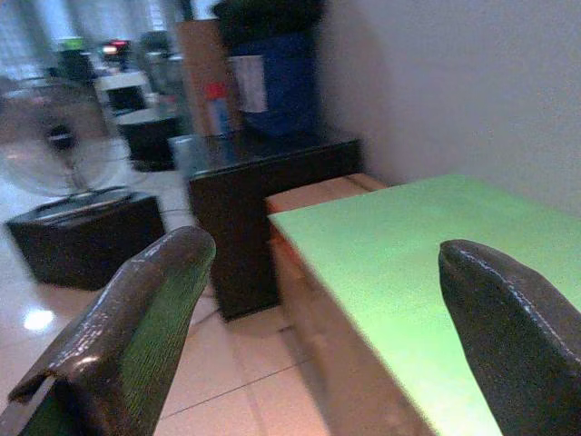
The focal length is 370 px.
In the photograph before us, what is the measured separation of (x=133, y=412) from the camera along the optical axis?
66mm

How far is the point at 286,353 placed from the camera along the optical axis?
1028 mm

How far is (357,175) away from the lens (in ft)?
3.423

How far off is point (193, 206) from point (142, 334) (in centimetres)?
89.0

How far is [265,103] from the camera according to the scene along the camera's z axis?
1121mm

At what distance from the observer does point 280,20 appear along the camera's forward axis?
3.351 ft

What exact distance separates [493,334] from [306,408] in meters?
0.922

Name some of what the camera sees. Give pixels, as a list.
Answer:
- blue container (273, 82)
- dark cabinet (264, 213)

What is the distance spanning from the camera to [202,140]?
3.817ft

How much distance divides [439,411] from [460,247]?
29.3 centimetres

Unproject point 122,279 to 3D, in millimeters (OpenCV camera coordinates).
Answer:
(-34, 11, 72)

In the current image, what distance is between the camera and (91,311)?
6.5 centimetres

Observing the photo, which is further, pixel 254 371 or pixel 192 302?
pixel 254 371

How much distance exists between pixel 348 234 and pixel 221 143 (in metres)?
0.666

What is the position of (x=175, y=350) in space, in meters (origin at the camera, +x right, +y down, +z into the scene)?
(-0.027, 0.029, 0.083)

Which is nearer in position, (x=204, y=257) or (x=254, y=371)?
(x=204, y=257)

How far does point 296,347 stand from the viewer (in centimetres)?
104.8

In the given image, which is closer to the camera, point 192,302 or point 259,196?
point 192,302
